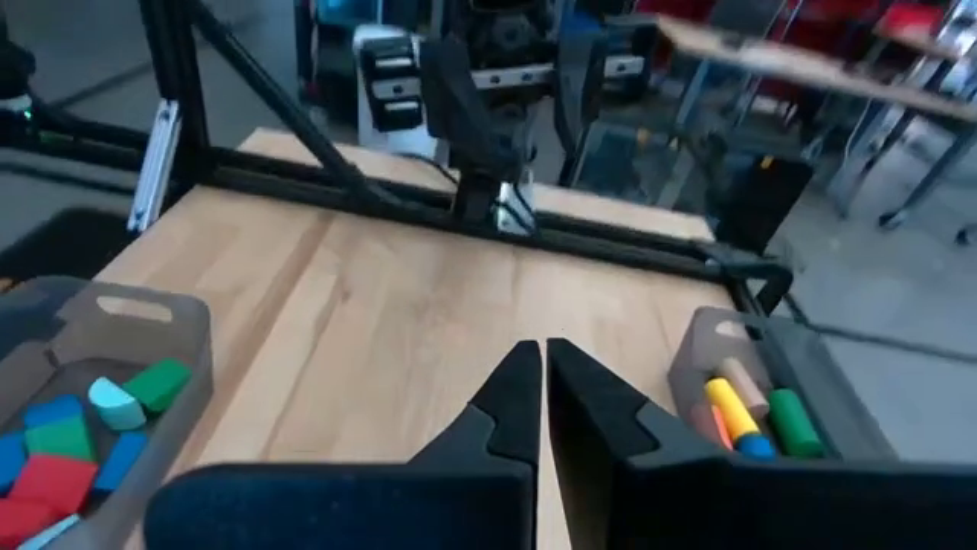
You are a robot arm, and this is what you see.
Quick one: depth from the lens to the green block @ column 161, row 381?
0.382 m
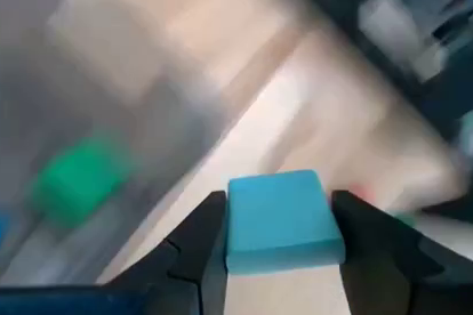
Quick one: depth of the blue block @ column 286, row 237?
0.085 m
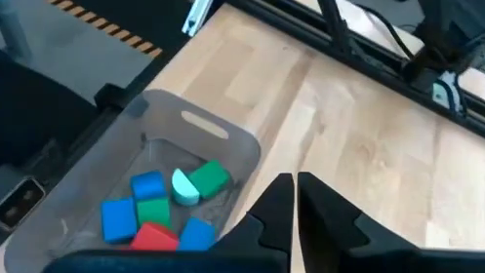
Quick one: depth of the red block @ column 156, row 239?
0.290 m
